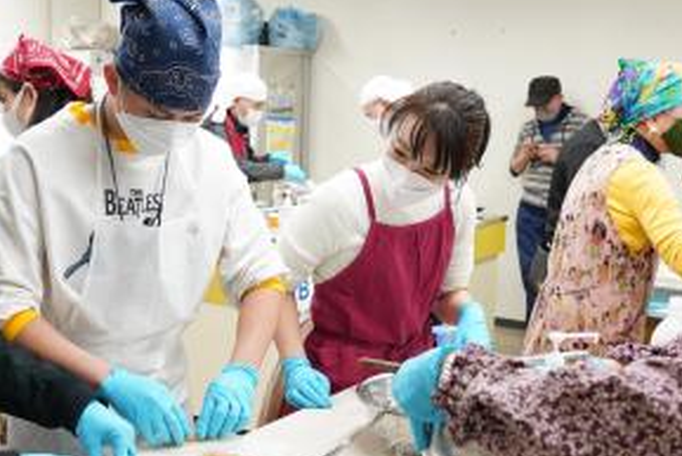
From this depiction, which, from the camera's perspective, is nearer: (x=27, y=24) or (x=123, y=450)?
(x=123, y=450)

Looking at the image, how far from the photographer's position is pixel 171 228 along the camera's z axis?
2023mm

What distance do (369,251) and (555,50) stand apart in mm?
4195

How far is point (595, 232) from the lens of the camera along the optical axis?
2.61 m

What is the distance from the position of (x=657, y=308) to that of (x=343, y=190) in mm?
2571

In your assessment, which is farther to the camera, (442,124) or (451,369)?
(442,124)

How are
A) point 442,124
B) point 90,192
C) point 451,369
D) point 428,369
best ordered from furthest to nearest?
point 442,124 > point 90,192 > point 428,369 > point 451,369

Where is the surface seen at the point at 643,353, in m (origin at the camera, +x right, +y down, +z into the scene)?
(0.39, 0.16, 1.15)

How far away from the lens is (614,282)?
2623 mm

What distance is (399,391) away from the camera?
4.56 feet

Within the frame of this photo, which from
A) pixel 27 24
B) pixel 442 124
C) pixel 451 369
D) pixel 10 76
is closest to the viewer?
pixel 451 369

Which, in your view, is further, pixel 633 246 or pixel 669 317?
pixel 633 246

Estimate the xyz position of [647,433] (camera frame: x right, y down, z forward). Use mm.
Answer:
(325, 219, 949)

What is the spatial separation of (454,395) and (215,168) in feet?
4.05

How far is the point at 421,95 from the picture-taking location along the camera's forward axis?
7.72ft

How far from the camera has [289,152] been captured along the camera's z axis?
7.29 metres

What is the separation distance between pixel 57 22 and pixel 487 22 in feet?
13.4

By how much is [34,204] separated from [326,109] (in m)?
5.55

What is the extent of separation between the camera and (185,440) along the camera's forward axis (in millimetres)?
1845

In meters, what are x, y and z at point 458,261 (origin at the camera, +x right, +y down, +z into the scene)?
(0.35, 0.10, 2.66)

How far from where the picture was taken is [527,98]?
243 inches

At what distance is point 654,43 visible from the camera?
227 inches

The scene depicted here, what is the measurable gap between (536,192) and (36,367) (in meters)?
4.88
